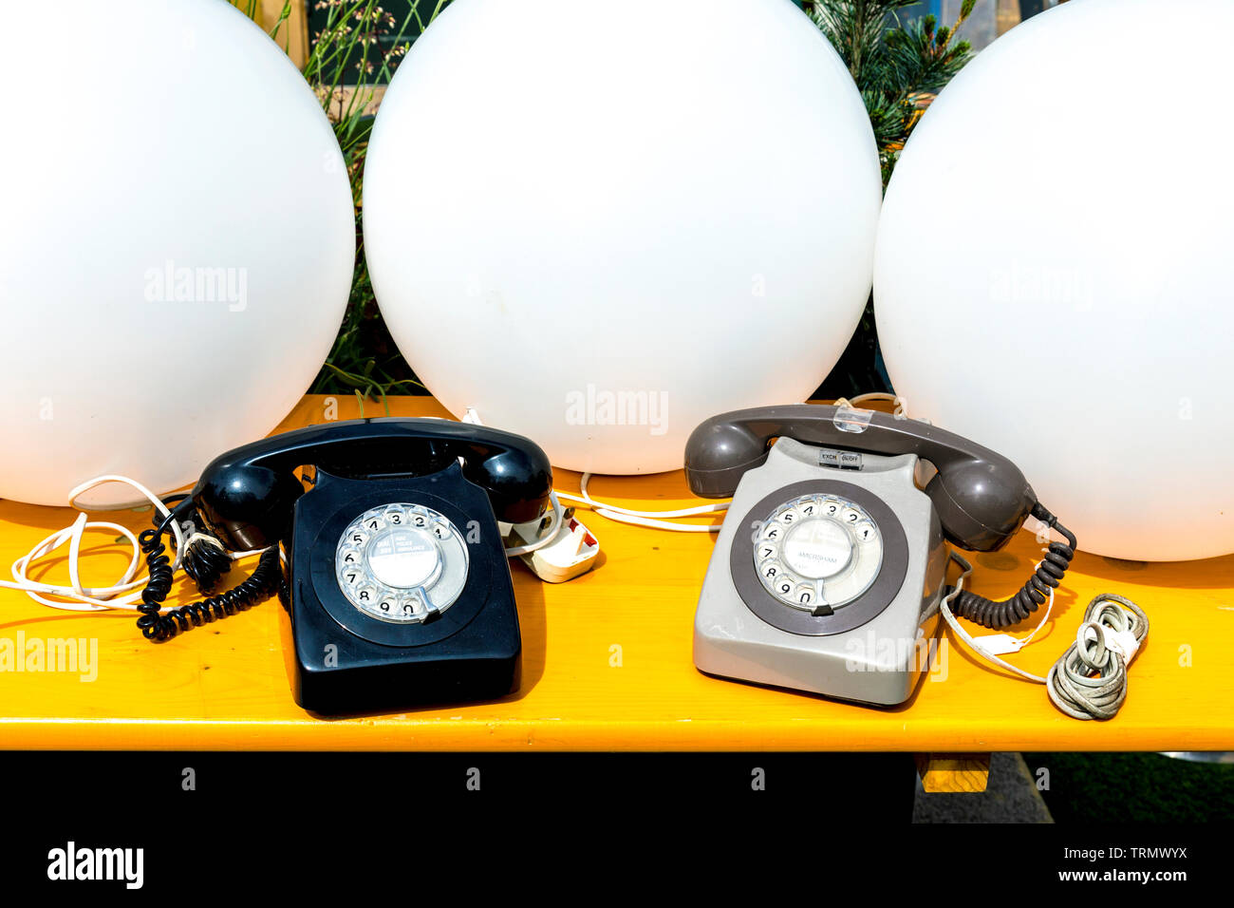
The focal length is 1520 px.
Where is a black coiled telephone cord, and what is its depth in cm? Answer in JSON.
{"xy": [205, 583], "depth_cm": 94.9}
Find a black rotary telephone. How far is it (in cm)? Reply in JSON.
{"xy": [368, 556], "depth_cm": 88.8}
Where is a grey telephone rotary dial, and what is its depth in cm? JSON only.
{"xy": [817, 553], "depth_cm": 89.6}
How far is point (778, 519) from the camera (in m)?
0.925
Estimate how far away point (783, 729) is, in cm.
85.7
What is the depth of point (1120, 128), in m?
0.856
